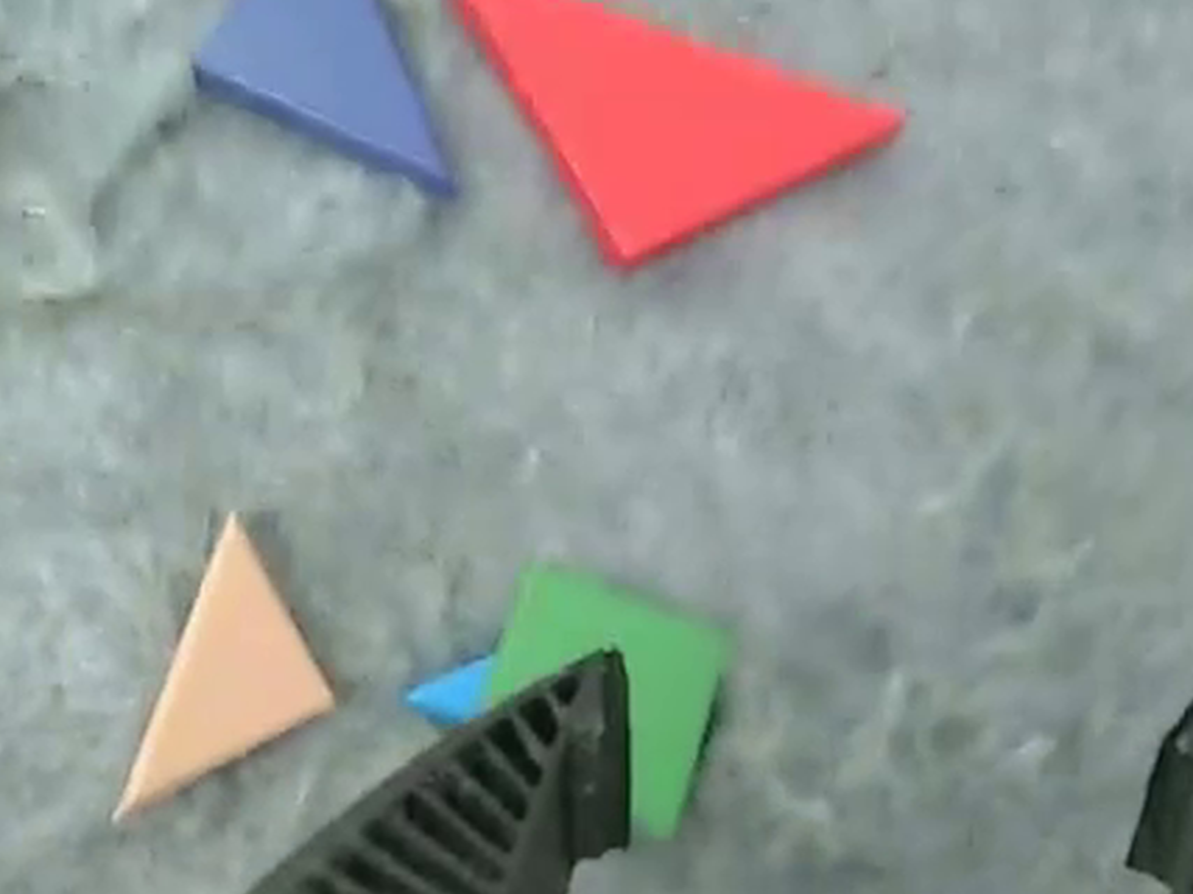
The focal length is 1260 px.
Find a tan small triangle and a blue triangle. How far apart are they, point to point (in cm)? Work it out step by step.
Tan small triangle: at (241, 683), depth ≈ 19.1 cm
Blue triangle: at (305, 48), depth ≈ 21.9 cm
Gap across the image ≈ 10.6 cm
Depth gap = 21.9 − 19.1 = 2.8 cm
Total distance = √(gap across the image² + depth gap²) = √(10.6² + 2.8²) = 11.0 cm
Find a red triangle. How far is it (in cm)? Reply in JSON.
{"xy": [671, 132], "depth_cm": 23.7}
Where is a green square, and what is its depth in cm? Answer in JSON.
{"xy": [571, 613], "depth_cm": 20.0}
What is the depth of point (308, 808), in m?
0.198
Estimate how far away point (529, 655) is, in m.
0.197
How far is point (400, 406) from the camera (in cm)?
21.8
